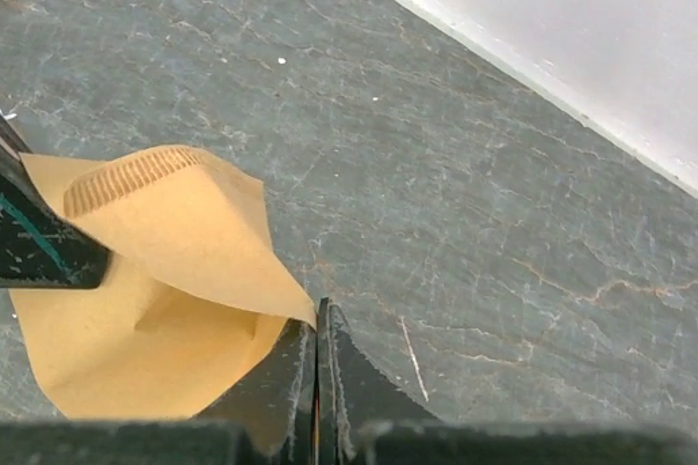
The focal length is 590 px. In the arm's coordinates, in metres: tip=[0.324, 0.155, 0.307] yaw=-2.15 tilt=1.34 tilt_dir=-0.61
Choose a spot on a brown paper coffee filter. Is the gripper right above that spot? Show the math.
Brown paper coffee filter: pixel (142, 344)
Spot straight below the gripper: (263, 456)
Offset right in the image ≈ -0.047 m
Offset up in the image ≈ -0.002 m
Image right, in the arm's axes = (cos(yaw), sin(yaw)) = (cos(-2.15), sin(-2.15)) = (-0.547, -0.837)
Image up, in the arm's axes = (-sin(yaw), cos(yaw)) = (0.837, -0.547)
Move = offset right · image right + offset up · image up = -0.047 · (-0.547, -0.837) + (-0.002) · (0.837, -0.547) = (0.024, 0.040) m
New position = tip + move = (0.324, 0.155) + (0.024, 0.040) = (0.348, 0.195) m
Distance to move = √(0.024² + 0.040²) = 0.047 m
Lined up (within 0.02 m)? 0.047 ≥ 0.02, so no
